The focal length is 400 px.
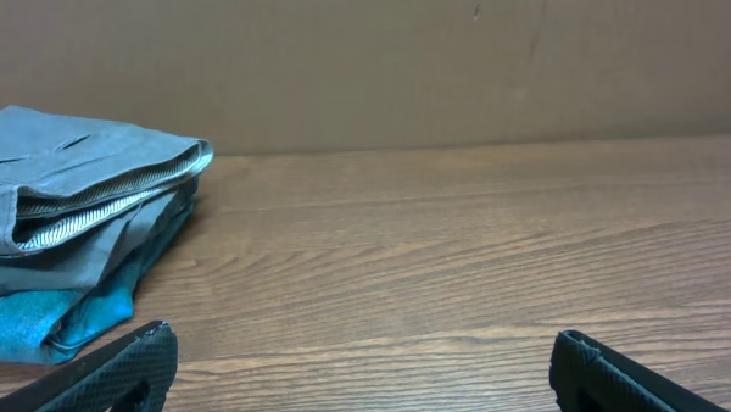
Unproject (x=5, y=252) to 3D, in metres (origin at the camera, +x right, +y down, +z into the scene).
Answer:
(-0.205, 0.027, 0.224)

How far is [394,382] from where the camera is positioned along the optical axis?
275mm

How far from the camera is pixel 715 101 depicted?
684mm

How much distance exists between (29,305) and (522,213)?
1.526 feet

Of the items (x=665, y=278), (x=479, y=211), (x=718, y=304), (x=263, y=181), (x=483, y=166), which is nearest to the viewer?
(x=718, y=304)

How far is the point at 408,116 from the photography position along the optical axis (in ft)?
1.996

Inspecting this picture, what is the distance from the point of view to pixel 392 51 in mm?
548

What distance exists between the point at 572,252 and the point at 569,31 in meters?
0.357

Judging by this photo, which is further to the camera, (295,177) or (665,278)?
(295,177)

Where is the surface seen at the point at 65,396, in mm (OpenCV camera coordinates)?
(-48, 30, 62)

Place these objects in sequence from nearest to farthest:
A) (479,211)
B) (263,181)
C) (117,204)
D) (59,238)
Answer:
(59,238), (117,204), (479,211), (263,181)

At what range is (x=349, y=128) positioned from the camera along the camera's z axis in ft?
1.990

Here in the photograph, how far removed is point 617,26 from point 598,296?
0.448m

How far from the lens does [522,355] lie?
296mm

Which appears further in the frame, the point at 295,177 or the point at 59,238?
the point at 295,177

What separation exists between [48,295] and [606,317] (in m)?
0.426

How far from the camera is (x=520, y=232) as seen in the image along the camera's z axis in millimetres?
438

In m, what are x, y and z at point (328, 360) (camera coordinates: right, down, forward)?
(-0.027, 0.113, 0.290)

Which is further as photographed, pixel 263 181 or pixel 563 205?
pixel 263 181

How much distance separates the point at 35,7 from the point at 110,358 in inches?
23.24

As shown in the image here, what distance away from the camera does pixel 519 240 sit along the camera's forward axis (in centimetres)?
42.4

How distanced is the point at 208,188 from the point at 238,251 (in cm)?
15.4

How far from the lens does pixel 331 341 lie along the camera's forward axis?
30.5 centimetres
